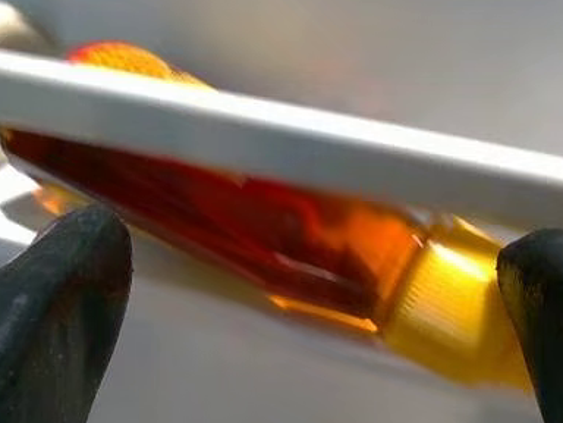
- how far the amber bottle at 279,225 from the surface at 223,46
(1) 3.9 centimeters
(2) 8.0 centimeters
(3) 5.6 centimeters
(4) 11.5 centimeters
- 2
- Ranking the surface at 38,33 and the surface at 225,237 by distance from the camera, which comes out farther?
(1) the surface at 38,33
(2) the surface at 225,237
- 1
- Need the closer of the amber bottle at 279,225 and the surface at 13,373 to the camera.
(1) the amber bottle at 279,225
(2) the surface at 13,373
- 2
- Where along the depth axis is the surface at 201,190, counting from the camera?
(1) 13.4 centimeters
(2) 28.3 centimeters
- 1
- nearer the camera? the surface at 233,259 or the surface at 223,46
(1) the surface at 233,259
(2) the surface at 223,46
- 1
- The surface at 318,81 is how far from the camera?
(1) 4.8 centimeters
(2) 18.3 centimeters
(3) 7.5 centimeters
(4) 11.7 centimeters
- 2
